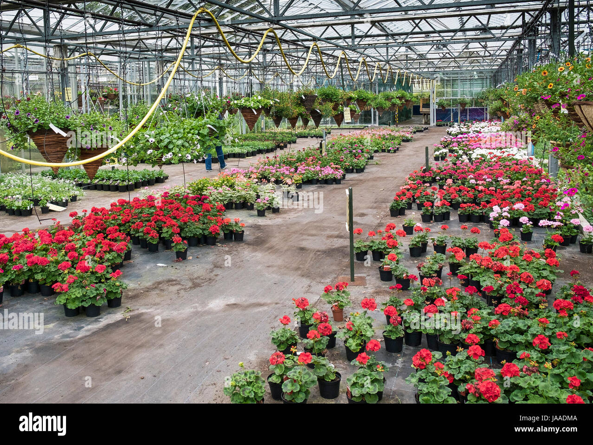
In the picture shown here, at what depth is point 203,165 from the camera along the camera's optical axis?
54.6ft

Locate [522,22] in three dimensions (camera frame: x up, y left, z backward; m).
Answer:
(5.73, -6.47, -14.61)

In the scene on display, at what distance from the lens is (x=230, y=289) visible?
5623 mm

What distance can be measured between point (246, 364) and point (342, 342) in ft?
2.91

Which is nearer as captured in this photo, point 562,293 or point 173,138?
point 562,293

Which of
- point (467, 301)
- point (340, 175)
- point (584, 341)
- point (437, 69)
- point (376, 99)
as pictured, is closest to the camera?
point (584, 341)

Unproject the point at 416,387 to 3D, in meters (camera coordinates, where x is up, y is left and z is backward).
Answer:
(-1.04, -0.76, -3.23)

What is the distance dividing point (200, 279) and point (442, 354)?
10.4 feet

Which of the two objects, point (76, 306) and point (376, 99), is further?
point (376, 99)

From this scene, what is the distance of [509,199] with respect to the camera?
7872 mm

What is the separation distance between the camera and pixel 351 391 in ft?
10.7

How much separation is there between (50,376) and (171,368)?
885mm

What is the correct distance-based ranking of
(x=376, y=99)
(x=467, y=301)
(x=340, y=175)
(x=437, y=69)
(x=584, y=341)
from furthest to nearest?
(x=437, y=69) → (x=376, y=99) → (x=340, y=175) → (x=467, y=301) → (x=584, y=341)

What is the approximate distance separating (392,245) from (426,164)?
20.9ft

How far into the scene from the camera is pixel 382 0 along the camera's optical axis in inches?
509

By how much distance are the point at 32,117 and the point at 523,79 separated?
6.40 meters

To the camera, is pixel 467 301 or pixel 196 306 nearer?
pixel 467 301

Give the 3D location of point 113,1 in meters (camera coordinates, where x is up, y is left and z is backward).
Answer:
(3.07, 2.55, -7.11)

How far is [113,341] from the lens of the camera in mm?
4380

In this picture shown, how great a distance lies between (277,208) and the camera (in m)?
9.75

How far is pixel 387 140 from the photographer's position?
2119 cm

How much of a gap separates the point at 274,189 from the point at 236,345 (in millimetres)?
6029

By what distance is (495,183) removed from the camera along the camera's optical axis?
9.18 metres
